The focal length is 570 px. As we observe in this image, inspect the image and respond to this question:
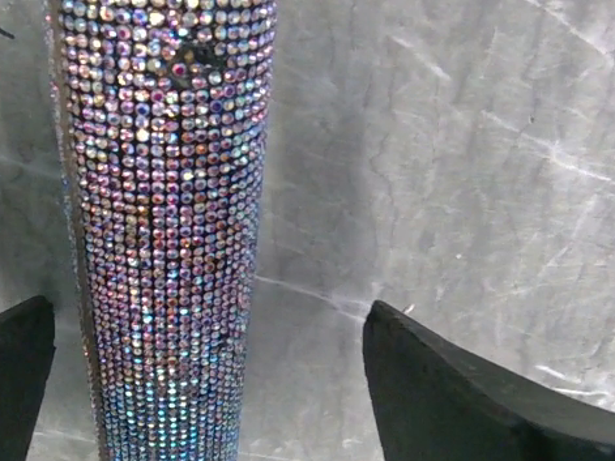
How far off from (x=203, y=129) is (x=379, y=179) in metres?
0.072

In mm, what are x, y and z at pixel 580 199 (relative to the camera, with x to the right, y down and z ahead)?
(78, -9, 174)

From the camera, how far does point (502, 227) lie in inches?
6.77

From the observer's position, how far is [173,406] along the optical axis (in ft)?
0.382

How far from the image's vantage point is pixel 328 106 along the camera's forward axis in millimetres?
137

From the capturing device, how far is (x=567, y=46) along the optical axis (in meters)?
0.147

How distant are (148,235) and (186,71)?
29mm

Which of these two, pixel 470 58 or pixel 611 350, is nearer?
pixel 470 58

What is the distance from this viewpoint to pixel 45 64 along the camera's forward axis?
0.113 m

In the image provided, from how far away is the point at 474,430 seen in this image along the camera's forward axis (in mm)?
84

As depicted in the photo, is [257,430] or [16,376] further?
[257,430]

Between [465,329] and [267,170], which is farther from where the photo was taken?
[465,329]

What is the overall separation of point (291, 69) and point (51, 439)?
5.26 inches

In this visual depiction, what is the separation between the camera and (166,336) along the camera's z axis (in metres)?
0.106

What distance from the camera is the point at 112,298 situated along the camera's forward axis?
4.01 inches

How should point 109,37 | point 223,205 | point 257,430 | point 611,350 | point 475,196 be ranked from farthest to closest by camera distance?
point 611,350
point 257,430
point 475,196
point 223,205
point 109,37

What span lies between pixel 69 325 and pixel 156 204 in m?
0.076

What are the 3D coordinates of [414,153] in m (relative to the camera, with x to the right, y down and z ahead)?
(0.027, -0.020, 0.151)

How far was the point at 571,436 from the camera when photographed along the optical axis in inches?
2.64

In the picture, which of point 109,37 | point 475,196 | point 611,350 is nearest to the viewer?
point 109,37

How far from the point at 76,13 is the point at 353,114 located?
0.076 metres

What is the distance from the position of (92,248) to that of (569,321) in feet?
0.545

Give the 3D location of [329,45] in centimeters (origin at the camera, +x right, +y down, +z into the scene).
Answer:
(0.5, -4.2, 12.9)
